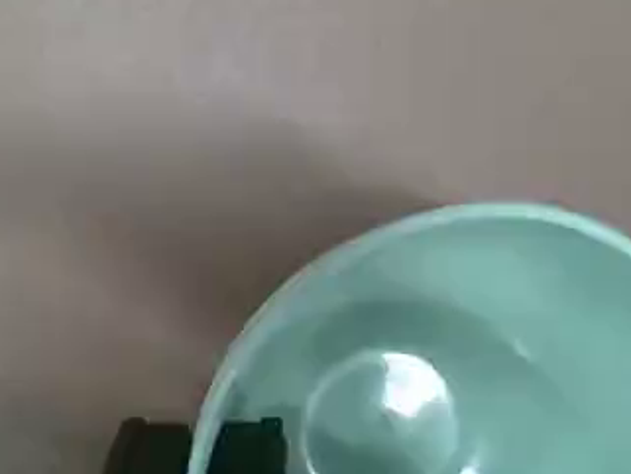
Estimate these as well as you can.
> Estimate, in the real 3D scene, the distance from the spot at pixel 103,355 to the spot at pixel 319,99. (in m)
It's about 0.105 metres.
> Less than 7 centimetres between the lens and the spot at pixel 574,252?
nope
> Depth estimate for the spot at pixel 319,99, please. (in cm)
Close to 23.4 centimetres.
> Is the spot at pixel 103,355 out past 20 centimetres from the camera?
yep
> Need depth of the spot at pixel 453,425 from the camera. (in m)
Its depth is about 0.189 metres.
